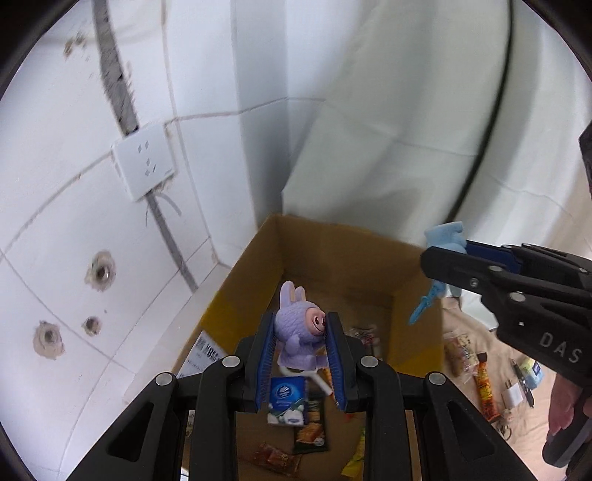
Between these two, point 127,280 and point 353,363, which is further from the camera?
point 127,280

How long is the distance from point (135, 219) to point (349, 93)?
31.1 centimetres

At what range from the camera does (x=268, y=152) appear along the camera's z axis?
0.989ft

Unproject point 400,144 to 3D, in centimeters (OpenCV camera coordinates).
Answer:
(9.8, -11.1, 18.7)

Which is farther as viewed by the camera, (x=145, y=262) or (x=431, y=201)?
(x=145, y=262)

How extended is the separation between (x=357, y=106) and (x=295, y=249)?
23.3 cm

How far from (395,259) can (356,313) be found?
0.428 feet

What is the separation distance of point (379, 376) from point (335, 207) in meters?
0.240

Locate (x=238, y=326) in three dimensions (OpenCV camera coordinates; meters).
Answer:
(-0.079, 0.088, 0.280)

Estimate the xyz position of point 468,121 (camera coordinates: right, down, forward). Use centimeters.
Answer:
(17.3, -14.0, 15.2)

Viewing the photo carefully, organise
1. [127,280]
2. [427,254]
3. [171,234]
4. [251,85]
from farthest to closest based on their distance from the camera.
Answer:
1. [171,234]
2. [127,280]
3. [251,85]
4. [427,254]

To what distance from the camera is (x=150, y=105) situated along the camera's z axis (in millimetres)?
202

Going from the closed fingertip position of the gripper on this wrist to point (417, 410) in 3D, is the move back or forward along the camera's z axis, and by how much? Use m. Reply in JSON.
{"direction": "back", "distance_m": 0.070}

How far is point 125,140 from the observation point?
0.192 m

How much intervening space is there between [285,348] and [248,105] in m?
0.265

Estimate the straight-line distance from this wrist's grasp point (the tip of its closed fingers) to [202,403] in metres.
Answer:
0.081

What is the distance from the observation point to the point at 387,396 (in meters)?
0.061

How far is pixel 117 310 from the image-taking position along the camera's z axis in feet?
0.834

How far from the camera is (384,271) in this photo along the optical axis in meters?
0.328

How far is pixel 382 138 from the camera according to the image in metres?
0.188

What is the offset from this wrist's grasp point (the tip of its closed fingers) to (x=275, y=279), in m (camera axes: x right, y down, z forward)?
(-0.039, -0.001, 0.238)

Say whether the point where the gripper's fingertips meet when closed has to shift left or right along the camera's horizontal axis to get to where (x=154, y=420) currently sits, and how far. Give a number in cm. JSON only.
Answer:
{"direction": "left", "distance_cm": 4.4}

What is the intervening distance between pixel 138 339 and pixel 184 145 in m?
0.329

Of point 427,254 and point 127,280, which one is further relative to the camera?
point 127,280

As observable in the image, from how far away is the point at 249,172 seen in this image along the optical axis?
0.280m

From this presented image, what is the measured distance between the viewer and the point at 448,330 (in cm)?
35.2

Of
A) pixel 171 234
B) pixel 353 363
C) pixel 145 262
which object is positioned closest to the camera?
pixel 353 363
